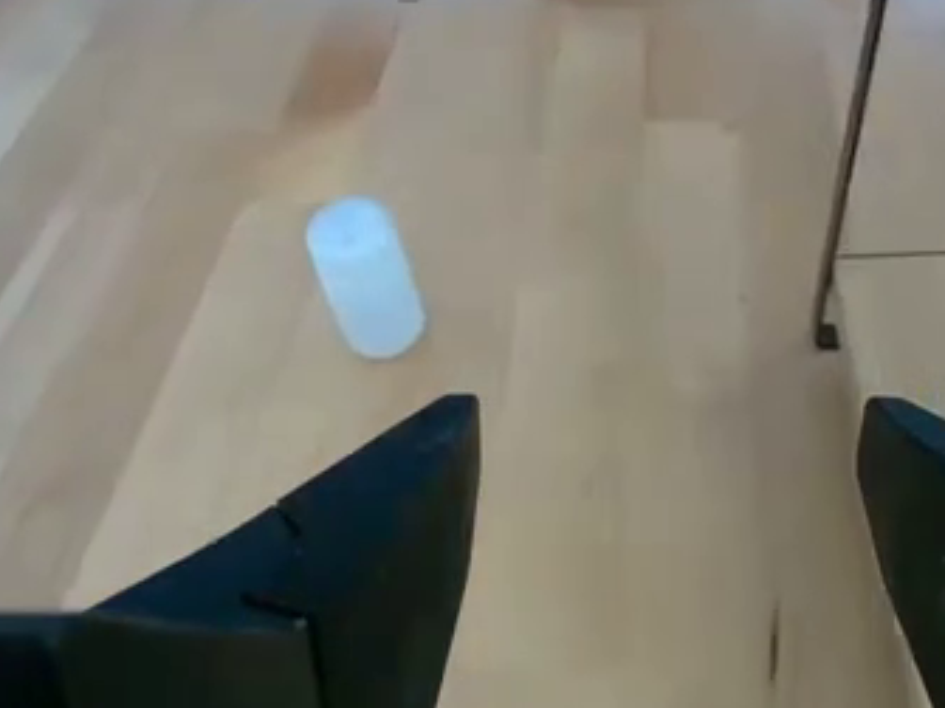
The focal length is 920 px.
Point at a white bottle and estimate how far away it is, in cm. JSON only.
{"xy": [356, 243], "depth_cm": 33.1}
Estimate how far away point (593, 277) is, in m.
0.394
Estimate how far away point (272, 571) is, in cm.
6.6
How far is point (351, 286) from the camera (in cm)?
33.9
